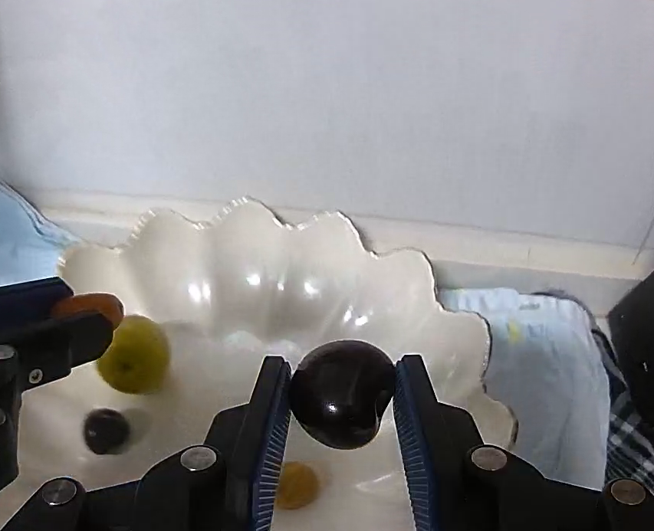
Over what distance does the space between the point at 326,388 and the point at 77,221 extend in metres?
0.328

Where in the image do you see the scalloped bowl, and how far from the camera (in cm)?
(257, 267), 31.6 cm

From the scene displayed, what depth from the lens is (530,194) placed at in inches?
11.75

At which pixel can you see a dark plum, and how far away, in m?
(343, 391), 0.111 m

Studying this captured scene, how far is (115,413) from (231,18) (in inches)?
9.38

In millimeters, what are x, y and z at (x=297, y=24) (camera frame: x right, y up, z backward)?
(-18, 138, -245)

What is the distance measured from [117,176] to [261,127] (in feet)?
0.423

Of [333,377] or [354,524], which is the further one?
[354,524]

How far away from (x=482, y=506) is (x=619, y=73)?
271 mm

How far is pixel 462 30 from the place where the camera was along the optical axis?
234 mm

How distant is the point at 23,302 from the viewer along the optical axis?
0.465 feet

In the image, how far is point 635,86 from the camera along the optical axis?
0.232 m

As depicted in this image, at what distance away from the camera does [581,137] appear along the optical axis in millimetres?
264

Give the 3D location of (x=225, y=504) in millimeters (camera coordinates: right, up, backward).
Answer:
(-17, -40, -70)

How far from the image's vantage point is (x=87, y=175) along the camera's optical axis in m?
0.340

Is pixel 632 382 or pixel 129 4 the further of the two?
pixel 632 382

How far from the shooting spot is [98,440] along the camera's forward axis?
229mm

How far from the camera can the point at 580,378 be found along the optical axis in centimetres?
26.1

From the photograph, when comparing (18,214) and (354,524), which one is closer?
(354,524)
